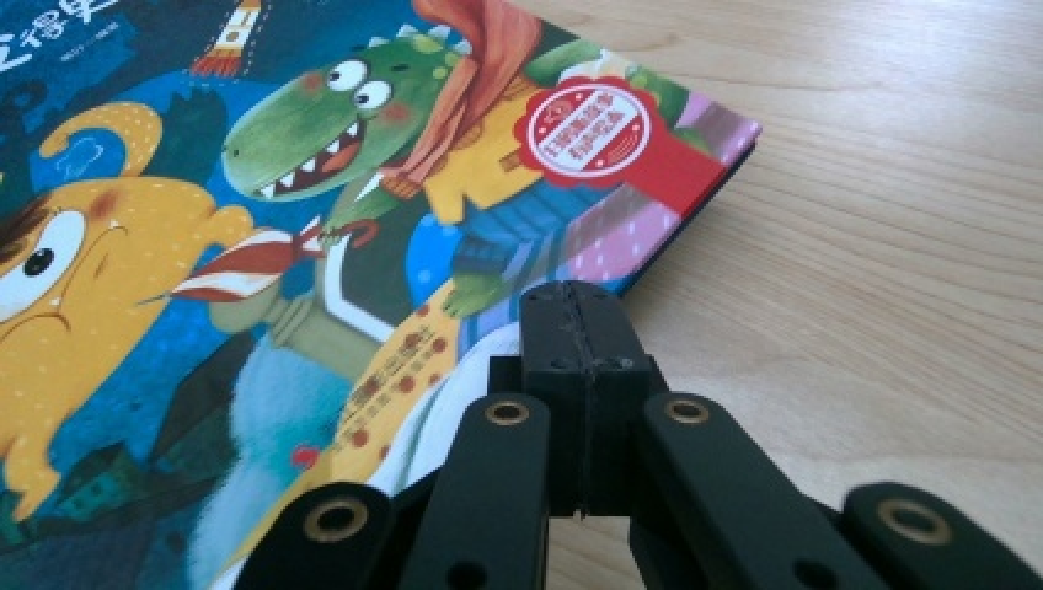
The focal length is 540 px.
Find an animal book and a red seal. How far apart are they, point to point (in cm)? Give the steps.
Animal book: pixel (306, 173), depth ≈ 15.0 cm
Red seal: pixel (596, 138), depth ≈ 13.9 cm
Offset in the image plane ≈ 8.0 cm
Depth offset = 15.0 - 13.9 = 1.1 cm
Straight-line distance = sqrt(offset in the image plane^2 + depth offset^2) = sqrt(8.0^2 + 1.1^2) = 8.1 cm
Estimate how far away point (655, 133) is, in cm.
13.6
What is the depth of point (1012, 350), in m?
0.123
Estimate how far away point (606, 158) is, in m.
0.134
